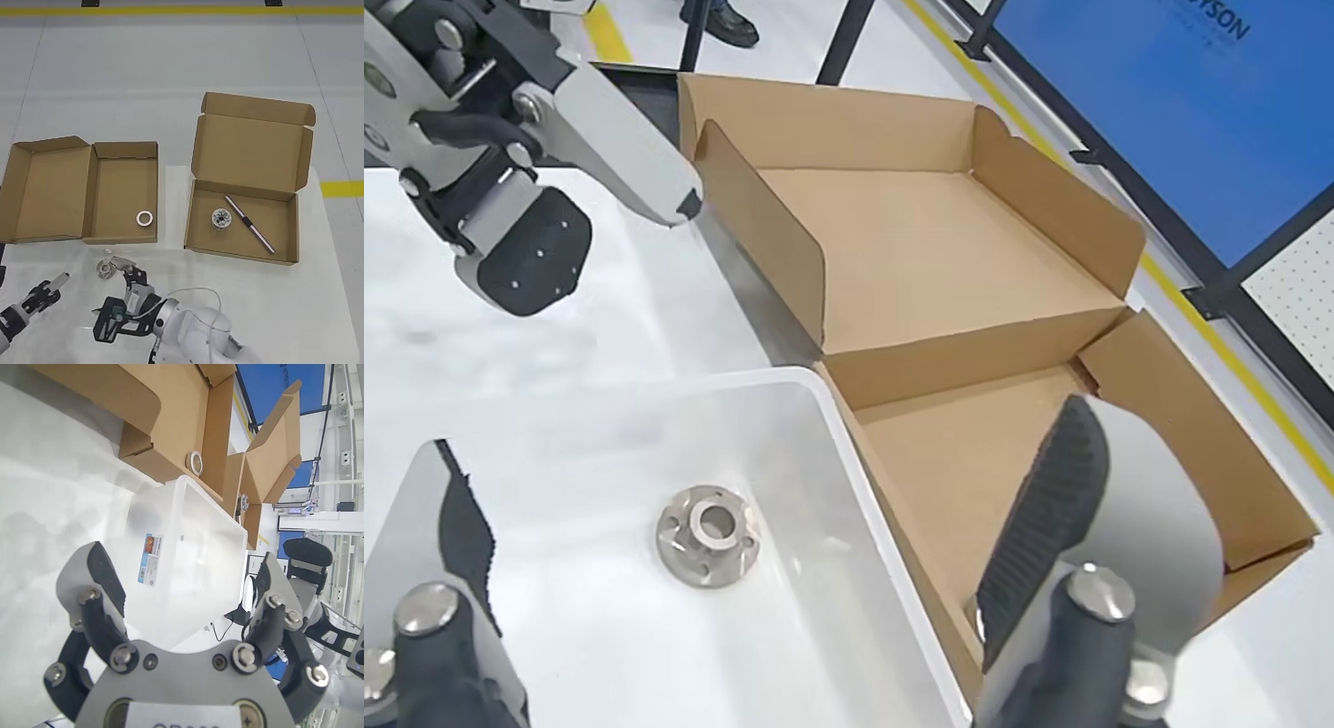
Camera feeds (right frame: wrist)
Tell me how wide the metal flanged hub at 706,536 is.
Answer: 5.1 centimeters.
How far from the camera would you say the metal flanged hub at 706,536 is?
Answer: 31.7 centimeters.
